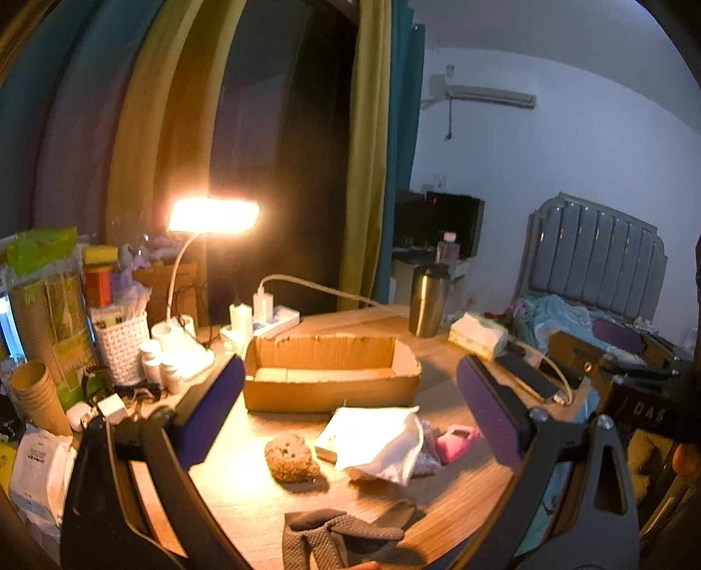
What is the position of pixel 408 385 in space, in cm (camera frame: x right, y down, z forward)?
(8.7, 14.8, 36.3)

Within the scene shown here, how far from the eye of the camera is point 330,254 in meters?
1.212

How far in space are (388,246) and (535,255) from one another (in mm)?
1401

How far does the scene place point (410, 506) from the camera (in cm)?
21.3

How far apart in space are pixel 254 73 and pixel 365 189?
2.297ft

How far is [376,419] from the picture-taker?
0.294 m

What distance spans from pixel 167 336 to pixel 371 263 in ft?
3.211

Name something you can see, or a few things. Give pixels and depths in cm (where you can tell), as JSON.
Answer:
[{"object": "crumpled white cloth", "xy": [379, 443], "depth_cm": 25.6}, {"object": "grey mesh-textured glove", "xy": [338, 539]}, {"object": "white gooseneck desk lamp", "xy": [214, 216], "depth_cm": 30.8}]

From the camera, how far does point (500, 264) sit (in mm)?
2003

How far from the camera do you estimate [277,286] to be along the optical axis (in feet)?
3.376

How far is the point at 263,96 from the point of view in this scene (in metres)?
0.842

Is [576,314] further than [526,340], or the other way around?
[576,314]

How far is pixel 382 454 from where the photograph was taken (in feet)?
0.807

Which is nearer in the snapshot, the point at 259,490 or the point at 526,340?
the point at 259,490

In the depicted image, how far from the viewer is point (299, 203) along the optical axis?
1065mm

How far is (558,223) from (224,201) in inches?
90.06

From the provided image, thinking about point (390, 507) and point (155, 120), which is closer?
point (390, 507)

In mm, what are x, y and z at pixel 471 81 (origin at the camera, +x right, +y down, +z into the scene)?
(1060, -1744, 1647)
